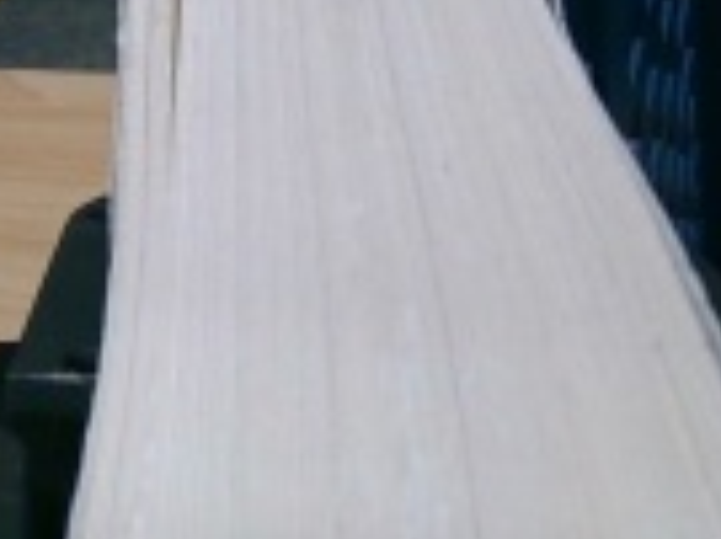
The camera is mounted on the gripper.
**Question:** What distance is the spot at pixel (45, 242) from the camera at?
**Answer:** Around 52.5 centimeters.

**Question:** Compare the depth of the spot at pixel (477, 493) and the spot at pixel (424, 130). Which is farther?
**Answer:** The farther one is the spot at pixel (424, 130).

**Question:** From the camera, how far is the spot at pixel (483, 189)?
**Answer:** Estimated at 9.0 centimeters.

